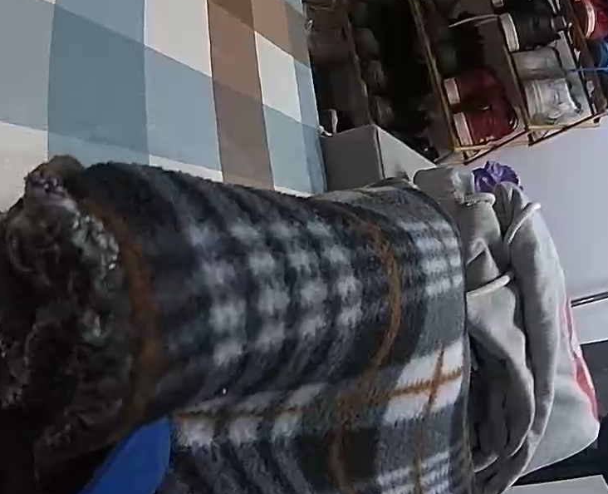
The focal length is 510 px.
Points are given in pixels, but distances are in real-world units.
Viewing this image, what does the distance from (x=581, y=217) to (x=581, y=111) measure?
1.142ft

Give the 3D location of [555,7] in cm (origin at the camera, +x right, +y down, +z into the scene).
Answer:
(66.3, -66.7, 117.6)

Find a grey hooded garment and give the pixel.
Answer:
(532, 331)

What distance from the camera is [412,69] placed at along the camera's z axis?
1436mm

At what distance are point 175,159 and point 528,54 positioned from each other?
1243 millimetres

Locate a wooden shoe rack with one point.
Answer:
(498,51)

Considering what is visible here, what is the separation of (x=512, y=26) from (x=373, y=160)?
1.005m

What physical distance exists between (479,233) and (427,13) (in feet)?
3.799

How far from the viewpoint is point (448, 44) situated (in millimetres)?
1350

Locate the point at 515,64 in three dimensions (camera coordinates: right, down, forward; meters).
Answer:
(0.554, -0.498, 1.236)

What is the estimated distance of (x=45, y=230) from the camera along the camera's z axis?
0.076m

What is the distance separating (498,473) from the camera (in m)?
0.395

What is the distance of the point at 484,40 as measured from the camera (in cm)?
129.9

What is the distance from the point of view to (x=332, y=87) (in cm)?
150.1

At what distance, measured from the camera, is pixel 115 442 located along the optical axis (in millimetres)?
82

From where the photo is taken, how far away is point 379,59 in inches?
56.57
